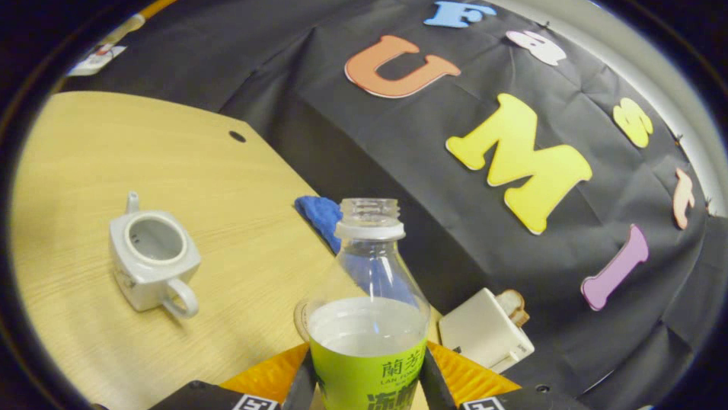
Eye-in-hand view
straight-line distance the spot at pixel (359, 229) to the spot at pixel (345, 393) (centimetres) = 9
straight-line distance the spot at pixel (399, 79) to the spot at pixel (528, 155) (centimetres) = 46
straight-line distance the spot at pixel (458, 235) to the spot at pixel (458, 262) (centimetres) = 8
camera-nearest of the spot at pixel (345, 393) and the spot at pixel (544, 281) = spot at pixel (345, 393)
